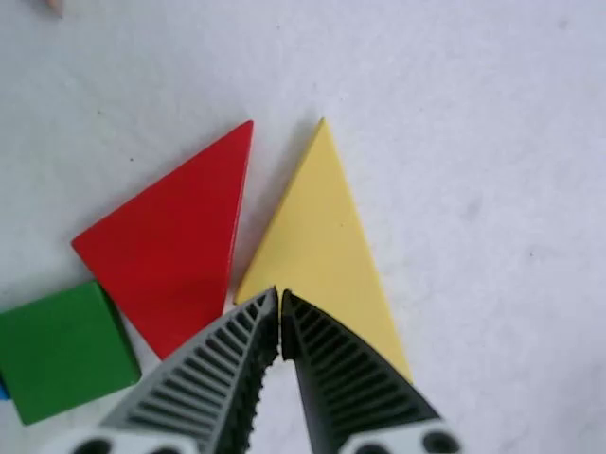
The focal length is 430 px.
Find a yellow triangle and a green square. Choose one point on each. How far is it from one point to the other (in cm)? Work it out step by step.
Yellow triangle: pixel (323, 235), depth: about 13.3 cm
Green square: pixel (62, 349), depth: about 12.2 cm
Offset across the image: about 8.1 cm
Depth offset = 13.3 - 12.2 = 1.1 cm
Distance = sqrt(offset across the image^2 + depth offset^2) = sqrt(8.1^2 + 1.1^2) = 8.2 cm
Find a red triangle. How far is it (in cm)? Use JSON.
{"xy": [175, 256], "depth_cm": 12.8}
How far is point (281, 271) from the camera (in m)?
0.13
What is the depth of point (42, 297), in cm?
13.2
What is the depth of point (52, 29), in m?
0.13
